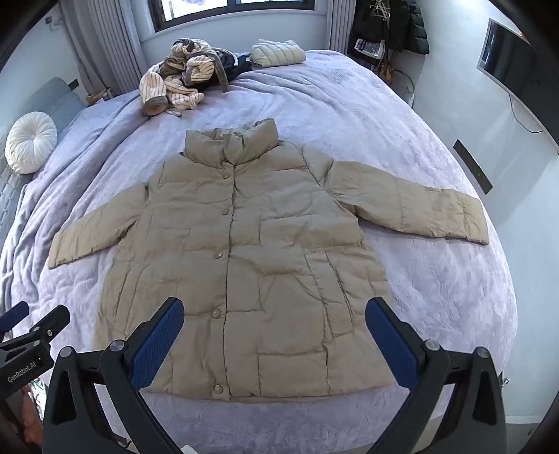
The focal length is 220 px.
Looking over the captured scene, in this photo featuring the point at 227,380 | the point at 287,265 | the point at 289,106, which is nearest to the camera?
the point at 227,380

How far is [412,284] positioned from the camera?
305 millimetres

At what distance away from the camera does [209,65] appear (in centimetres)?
64.1

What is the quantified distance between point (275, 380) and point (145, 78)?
1.12 m

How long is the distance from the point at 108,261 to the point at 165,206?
8.24 inches

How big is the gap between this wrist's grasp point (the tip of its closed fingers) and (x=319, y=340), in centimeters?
16.4

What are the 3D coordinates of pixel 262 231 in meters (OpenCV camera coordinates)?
(-0.019, -0.009, 0.352)

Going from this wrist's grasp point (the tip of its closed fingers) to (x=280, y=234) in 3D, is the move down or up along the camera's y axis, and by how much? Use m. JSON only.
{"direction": "up", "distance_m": 0.041}

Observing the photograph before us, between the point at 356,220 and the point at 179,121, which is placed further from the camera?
the point at 179,121

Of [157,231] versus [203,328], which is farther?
[157,231]

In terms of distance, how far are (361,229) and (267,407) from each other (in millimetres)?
312

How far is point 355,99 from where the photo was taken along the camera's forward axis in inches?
26.43

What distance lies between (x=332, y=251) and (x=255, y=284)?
0.413 feet

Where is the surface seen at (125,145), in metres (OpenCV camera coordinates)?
(-0.567, -0.350, 0.628)

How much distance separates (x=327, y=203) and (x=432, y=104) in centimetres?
162.3

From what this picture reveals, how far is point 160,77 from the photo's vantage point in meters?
0.65

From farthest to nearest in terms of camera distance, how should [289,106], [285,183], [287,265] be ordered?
[289,106]
[285,183]
[287,265]

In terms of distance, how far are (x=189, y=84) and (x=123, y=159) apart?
422mm

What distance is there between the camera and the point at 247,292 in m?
0.30

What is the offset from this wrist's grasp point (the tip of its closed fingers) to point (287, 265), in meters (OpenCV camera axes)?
(0.018, 0.004, 0.184)

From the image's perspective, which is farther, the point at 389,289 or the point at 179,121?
the point at 179,121

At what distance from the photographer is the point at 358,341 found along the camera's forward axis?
0.809 feet

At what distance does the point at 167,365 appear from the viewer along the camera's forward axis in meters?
0.24

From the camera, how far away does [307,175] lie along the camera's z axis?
1.358 feet

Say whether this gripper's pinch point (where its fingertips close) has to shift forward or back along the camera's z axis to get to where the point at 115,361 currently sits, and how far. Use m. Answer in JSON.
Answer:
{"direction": "back", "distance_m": 0.075}

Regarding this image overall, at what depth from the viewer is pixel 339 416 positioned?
213mm

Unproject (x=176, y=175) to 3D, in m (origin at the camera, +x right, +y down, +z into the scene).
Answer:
(-0.219, -0.139, 0.440)
